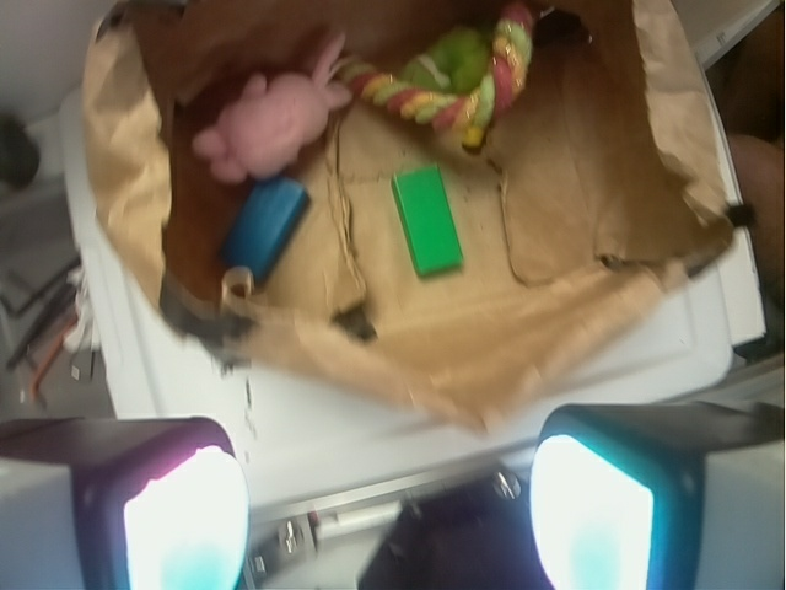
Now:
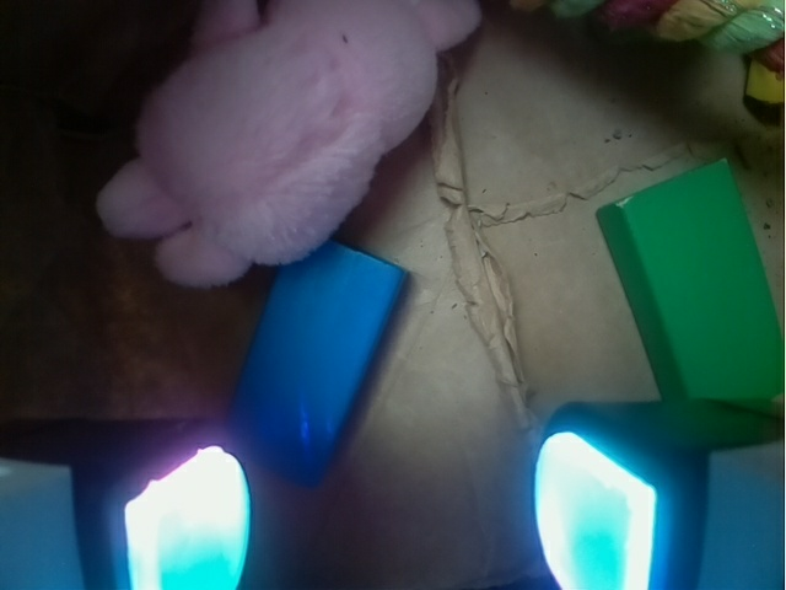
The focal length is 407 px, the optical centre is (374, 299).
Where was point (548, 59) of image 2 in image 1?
[380, 118]
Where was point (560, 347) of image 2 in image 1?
[369, 236]
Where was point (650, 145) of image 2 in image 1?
[415, 159]
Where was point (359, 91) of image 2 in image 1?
[296, 118]
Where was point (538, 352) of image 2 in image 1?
[360, 237]
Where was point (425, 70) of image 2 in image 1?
[322, 115]
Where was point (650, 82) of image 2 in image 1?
[420, 133]
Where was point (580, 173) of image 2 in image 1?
[386, 166]
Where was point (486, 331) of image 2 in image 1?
[339, 225]
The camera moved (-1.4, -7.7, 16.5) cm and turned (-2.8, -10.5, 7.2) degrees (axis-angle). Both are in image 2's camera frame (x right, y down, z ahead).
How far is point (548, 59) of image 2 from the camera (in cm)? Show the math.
In image 1: (380, 118)
Lens distortion: too large to triangulate
Depth by eye ~ 12.1 cm
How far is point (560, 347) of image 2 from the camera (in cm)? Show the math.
In image 1: (369, 236)
Lens distortion: small
Without the rotation = (369, 236) rotated by (2.8, 10.5, -7.2) degrees = (435, 211)
Disparity in y = 211 - 347 = -136 px
Pixels from centre = 211 - 299 = -88 px
Depth = (focal length * move down - pixels from centre * move ahead) / disparity = (407 * (-7.7) - (-88) * 16.5) / (-136) = (-3133.9 - (-1452)) / (-136) = -1681.9 / (-136) = 12.4 cm
